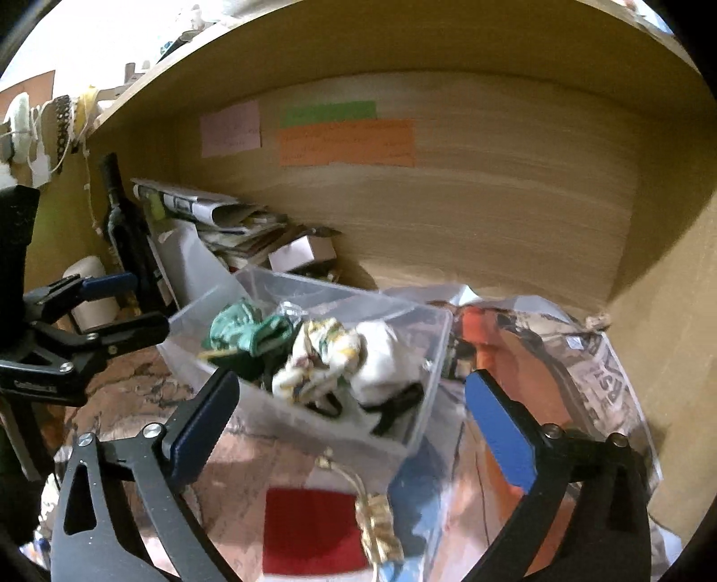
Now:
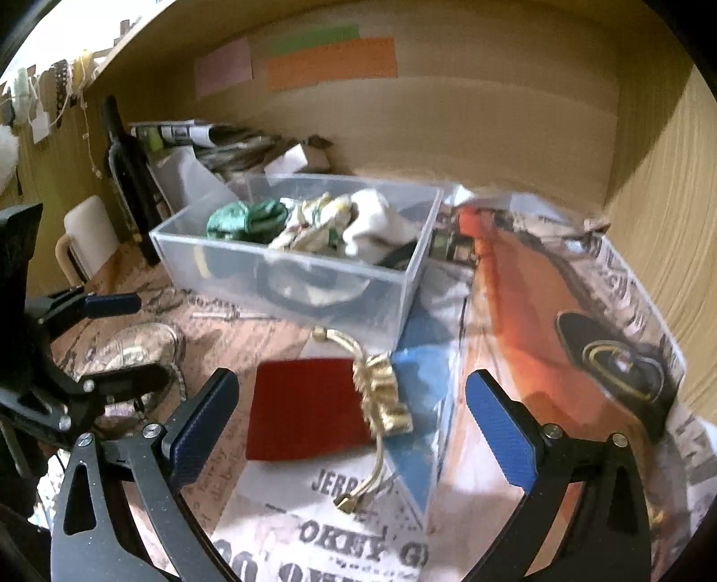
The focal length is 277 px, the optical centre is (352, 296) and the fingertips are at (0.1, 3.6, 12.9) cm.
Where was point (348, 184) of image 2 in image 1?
[355, 296]
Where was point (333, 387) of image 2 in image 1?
[337, 519]
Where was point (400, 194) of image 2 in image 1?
[408, 313]
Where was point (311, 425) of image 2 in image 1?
[318, 551]
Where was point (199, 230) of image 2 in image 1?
[203, 336]
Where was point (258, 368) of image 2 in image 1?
[267, 493]
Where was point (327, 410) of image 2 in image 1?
[332, 540]
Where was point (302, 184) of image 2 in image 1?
[308, 287]
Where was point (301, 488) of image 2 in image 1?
out of view
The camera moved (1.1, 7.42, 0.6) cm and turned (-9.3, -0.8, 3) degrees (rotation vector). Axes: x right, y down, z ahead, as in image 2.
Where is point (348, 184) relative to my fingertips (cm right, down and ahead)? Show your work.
In image 1: (355, 296)
Lens distortion: too large to triangulate
Depth ≈ 28.5 cm
Right of the camera ≈ -0.4 cm
Down from the camera ≈ -12.2 cm
Offset = (right, down, depth) - fingertips = (-0.4, -12.2, 28.5) - (0.1, 3.6, 12.9) = (-0.5, -15.8, 15.6) cm
If I closed now, would that point be between the fingertips? no
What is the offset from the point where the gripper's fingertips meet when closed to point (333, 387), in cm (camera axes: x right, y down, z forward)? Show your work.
In image 1: (337, 519)
Lens distortion: too large to triangulate
Depth ≈ 16.4 cm
Right of the camera ≈ -1.2 cm
Down from the camera ≈ 5.6 cm
Offset = (right, down, depth) - fingertips = (-1.2, 5.6, 16.4) - (0.1, 3.6, 12.9) = (-1.3, 2.0, 3.5) cm
If I closed now, would that point be between the fingertips? no
